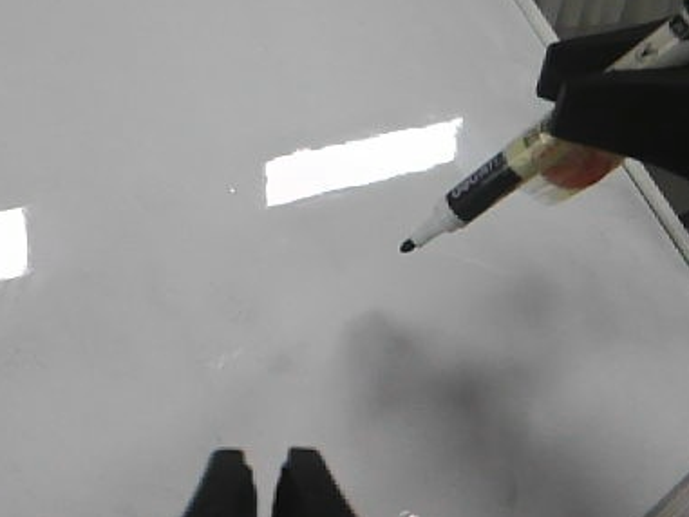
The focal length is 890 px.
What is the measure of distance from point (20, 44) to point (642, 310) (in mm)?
361

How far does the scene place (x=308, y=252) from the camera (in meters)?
0.367

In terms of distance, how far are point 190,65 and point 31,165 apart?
0.318 feet

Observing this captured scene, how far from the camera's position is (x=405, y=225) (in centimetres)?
41.6

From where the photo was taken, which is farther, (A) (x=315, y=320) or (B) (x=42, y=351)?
(A) (x=315, y=320)

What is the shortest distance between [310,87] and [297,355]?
5.55 inches

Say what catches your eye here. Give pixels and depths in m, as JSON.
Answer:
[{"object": "marker pen", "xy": [492, 185], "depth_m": 0.332}]

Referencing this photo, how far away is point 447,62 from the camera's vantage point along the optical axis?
50.4 centimetres

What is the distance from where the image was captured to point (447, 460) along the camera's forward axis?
0.363m

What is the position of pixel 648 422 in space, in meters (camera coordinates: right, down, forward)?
(0.152, 0.082, 0.467)

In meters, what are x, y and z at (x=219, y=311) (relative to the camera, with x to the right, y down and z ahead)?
(-0.046, 0.020, 0.323)

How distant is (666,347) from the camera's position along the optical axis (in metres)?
0.512

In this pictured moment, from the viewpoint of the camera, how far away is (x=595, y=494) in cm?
41.2

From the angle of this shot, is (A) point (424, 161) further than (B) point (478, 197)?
Yes

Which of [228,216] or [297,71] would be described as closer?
[228,216]

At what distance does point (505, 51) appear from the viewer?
1.806ft

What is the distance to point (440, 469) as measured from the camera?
0.358 meters

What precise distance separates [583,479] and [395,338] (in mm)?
113
